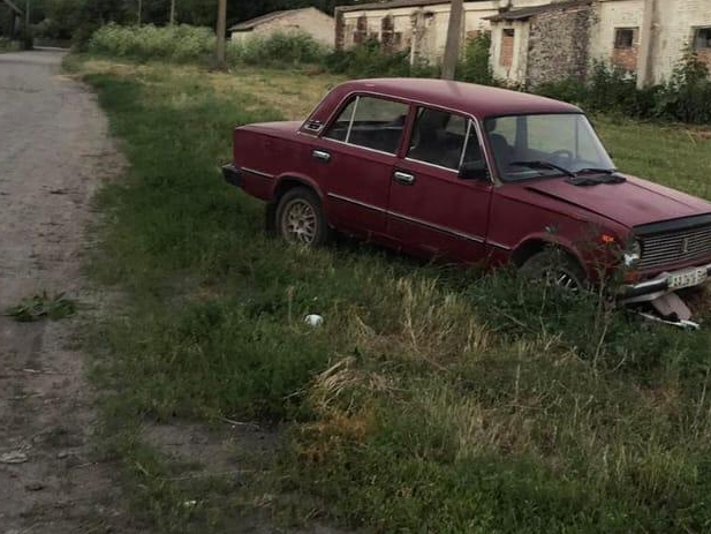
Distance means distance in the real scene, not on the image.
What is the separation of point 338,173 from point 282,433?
11.1 ft

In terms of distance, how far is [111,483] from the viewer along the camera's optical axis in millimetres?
4144

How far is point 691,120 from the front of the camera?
74.8 ft

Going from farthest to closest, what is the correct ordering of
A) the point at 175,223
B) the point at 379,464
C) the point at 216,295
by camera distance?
the point at 175,223, the point at 216,295, the point at 379,464

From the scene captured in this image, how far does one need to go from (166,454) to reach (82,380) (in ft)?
3.87

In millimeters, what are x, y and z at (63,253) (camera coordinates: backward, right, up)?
(-8153, -2384, 144)

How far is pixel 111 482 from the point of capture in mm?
4154

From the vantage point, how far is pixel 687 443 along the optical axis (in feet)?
13.0

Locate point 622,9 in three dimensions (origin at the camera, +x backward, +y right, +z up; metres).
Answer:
(-26.16, 7.98, 7.70)

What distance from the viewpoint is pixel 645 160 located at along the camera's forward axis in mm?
14161

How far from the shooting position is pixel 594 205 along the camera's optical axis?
5876 millimetres

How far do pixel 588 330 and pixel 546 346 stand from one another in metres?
0.32

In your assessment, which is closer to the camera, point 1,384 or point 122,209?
point 1,384

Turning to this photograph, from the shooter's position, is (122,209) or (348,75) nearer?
(122,209)

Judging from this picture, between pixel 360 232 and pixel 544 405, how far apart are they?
126 inches

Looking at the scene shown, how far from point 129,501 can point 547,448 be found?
1.74 meters

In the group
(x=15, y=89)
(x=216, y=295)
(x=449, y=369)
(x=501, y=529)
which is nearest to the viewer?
(x=501, y=529)

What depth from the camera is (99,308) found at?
21.7 feet

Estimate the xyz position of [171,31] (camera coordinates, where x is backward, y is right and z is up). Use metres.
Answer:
(-63.26, -12.30, 15.94)

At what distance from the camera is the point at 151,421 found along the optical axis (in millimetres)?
4722

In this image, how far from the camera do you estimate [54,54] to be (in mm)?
70898

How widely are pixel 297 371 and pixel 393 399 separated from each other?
0.58 metres

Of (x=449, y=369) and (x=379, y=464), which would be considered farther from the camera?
(x=449, y=369)
